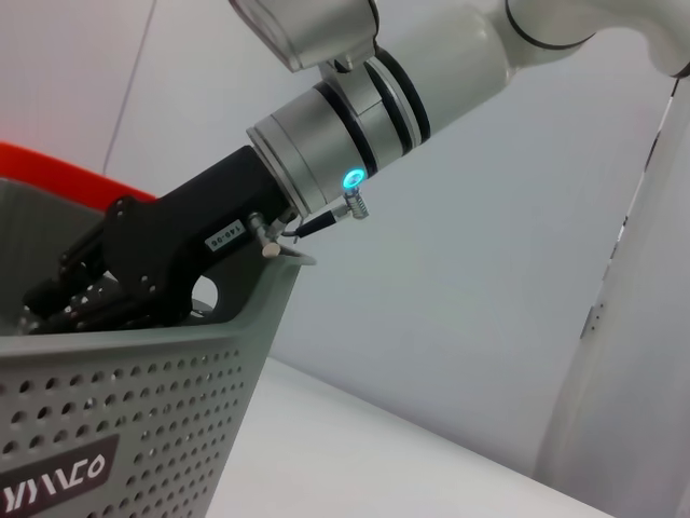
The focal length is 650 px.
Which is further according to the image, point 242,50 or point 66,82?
point 242,50

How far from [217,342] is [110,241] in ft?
0.325

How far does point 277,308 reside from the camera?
35.5cm

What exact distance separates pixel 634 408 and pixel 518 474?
0.162 metres

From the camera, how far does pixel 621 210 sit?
79.7cm

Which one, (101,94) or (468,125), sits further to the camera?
(468,125)

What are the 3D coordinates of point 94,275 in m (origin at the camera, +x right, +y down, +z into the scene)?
(-0.137, 0.007, 0.373)

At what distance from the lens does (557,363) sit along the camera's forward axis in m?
0.809

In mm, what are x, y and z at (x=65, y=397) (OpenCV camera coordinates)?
(-91, 45, 221)

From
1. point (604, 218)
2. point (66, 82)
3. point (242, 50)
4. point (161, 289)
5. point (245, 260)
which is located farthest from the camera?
point (604, 218)

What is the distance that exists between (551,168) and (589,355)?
233 mm

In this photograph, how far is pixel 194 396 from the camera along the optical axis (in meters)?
0.304

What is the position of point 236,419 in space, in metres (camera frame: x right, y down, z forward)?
(-0.056, 0.086, 0.363)

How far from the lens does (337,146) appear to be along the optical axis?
351mm

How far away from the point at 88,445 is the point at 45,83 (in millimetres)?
359

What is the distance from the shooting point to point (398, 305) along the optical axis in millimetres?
866

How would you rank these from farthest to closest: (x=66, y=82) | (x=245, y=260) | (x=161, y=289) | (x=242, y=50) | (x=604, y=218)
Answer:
(x=604, y=218) → (x=242, y=50) → (x=66, y=82) → (x=245, y=260) → (x=161, y=289)

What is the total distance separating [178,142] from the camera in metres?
0.632

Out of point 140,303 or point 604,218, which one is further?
point 604,218

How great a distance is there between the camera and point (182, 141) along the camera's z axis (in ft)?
2.089

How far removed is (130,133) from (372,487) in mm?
375

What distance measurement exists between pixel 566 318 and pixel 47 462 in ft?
2.279

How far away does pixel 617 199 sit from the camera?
79.9 centimetres
